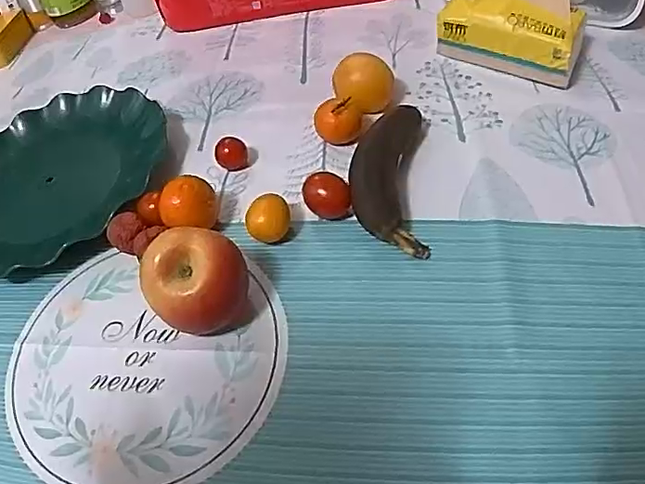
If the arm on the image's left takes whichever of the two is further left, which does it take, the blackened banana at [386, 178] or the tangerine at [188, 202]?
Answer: the tangerine
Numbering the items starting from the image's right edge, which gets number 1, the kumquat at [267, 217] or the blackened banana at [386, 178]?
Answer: the blackened banana
